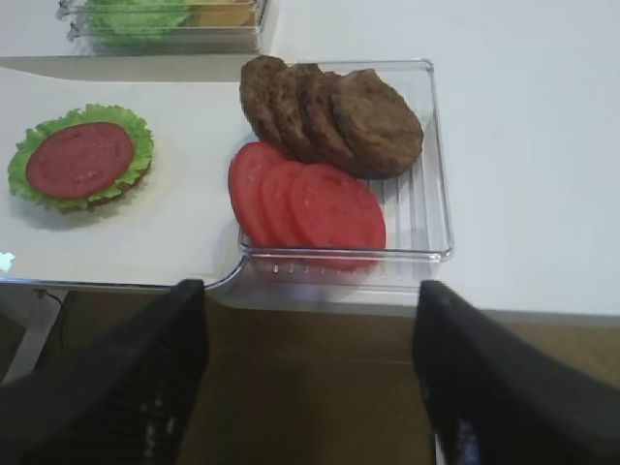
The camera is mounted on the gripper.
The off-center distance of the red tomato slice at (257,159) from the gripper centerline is 4 cm to the left.
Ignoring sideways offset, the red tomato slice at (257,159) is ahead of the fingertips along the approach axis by 21 cm.
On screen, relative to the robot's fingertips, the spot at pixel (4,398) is lower.
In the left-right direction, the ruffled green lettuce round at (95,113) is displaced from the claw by 19 cm to the left.
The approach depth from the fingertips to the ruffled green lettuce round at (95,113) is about 32 cm.
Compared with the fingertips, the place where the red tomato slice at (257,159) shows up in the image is higher.
